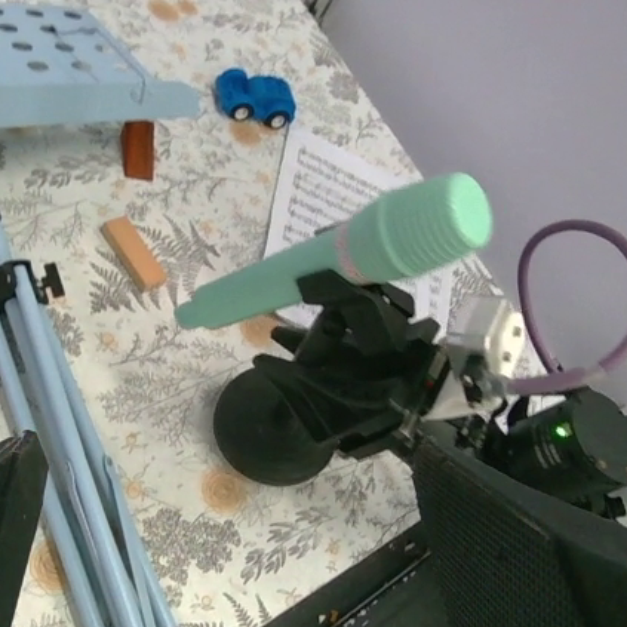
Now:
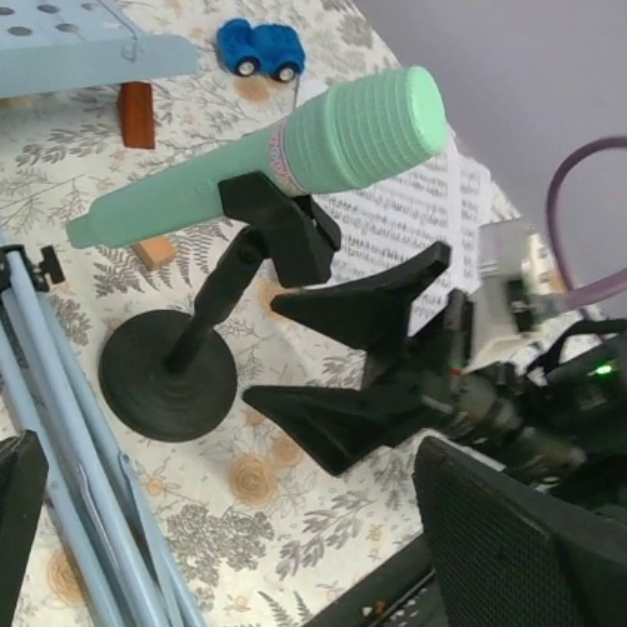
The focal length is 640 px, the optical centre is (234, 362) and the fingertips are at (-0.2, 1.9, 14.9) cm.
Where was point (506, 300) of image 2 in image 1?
[462, 370]
